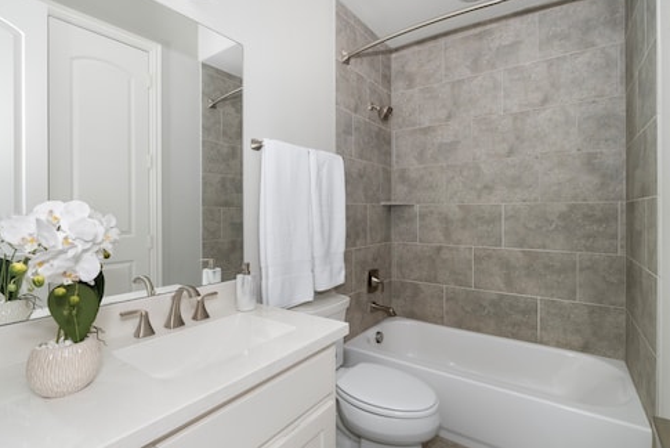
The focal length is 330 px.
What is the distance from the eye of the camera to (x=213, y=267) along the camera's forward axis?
4.26 ft

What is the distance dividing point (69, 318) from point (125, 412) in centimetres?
25

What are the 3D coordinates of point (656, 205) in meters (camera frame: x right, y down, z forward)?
(1.08, -0.07, 1.07)

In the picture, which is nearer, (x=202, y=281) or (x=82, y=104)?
(x=82, y=104)

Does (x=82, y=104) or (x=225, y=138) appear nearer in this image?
(x=82, y=104)

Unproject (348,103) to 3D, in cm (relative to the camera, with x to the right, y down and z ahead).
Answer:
(9, -76, 201)

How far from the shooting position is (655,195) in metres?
1.10

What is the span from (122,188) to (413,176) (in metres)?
1.83

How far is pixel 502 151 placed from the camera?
202cm

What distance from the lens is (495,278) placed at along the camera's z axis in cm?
208

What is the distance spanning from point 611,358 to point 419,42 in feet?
7.49

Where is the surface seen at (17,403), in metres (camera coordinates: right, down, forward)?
(-0.62, 0.35, 0.66)

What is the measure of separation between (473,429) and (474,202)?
1.27 metres

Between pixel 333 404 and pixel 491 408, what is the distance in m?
0.93

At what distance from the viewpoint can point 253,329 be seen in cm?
117

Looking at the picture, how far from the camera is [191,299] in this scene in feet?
3.93

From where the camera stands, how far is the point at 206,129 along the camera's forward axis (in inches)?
49.4

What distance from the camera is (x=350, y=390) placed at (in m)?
1.46

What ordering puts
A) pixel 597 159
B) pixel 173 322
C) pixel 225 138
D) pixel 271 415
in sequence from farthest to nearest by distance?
pixel 597 159, pixel 225 138, pixel 173 322, pixel 271 415

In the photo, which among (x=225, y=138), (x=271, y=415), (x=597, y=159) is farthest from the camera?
(x=597, y=159)

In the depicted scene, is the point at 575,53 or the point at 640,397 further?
the point at 575,53

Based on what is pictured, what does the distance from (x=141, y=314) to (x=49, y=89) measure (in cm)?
67

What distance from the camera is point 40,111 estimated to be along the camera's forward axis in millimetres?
846
